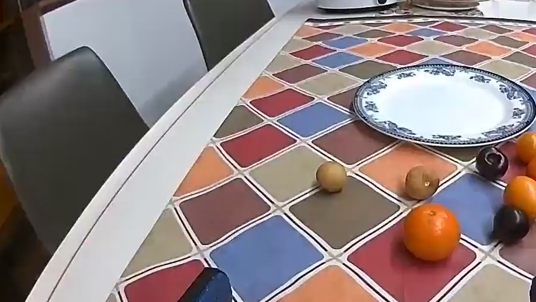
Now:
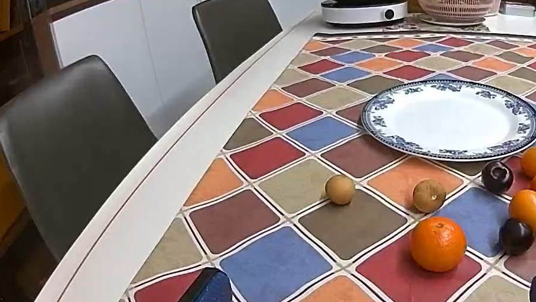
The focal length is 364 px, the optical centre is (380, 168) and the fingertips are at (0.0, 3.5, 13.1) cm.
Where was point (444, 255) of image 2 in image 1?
[437, 244]
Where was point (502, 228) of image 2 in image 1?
[497, 216]
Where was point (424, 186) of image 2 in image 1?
[416, 172]
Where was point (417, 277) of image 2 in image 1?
[410, 266]
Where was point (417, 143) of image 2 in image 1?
[410, 128]
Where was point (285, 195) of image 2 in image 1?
[275, 183]
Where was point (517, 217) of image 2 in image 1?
[513, 204]
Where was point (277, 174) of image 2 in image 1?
[268, 162]
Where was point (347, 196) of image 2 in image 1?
[338, 183]
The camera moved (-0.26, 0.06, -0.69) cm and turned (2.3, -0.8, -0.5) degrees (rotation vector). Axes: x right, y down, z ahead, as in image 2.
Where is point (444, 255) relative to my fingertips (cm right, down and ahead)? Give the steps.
Same point in image 1: (437, 244)
Lens distortion: small
Corrected for the turn = (437, 244) rotated by (-2.3, 0.8, 0.5) degrees = (442, 260)
Parallax in y = 260 - 255 = 5 px, too small to triangulate
Estimated depth: about 23.5 cm
Right of the camera: about 4.2 cm
Down from the camera: about 5.8 cm
Offset = (right, down, depth) - fingertips = (4.2, 5.8, 23.5) - (0.0, 3.5, 13.1) = (4.2, 2.3, 10.4) cm
Is that point where the fingertips would close? no
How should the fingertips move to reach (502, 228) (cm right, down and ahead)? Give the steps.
Same point in image 1: (497, 216)
Lens distortion: small
Corrected for the turn = (497, 216) rotated by (-2.3, 0.8, 0.5) degrees = (503, 232)
Parallax in y = 232 - 228 = 4 px, too small to triangulate
Estimated depth: about 25.9 cm
Right of the camera: about 9.1 cm
Down from the camera: about 4.5 cm
Offset = (right, down, depth) - fingertips = (9.1, 4.5, 25.9) - (0.0, 3.5, 13.1) = (9.1, 1.0, 12.8) cm
Is that point where the fingertips would close? no
